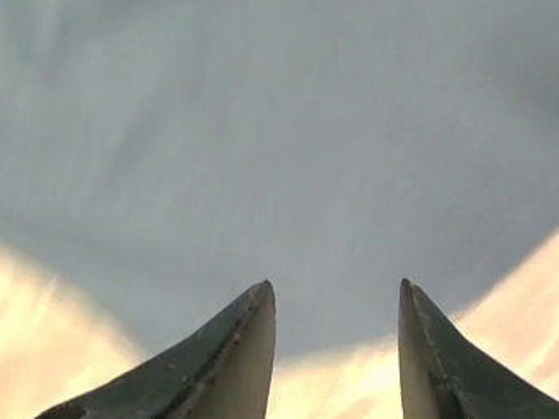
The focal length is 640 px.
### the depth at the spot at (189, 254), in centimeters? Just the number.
32.9

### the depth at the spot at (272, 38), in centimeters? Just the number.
27.8

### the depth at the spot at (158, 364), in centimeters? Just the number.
10.0

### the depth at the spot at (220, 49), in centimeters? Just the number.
28.3

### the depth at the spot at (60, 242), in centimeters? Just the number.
33.6

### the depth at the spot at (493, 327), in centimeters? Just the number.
32.7

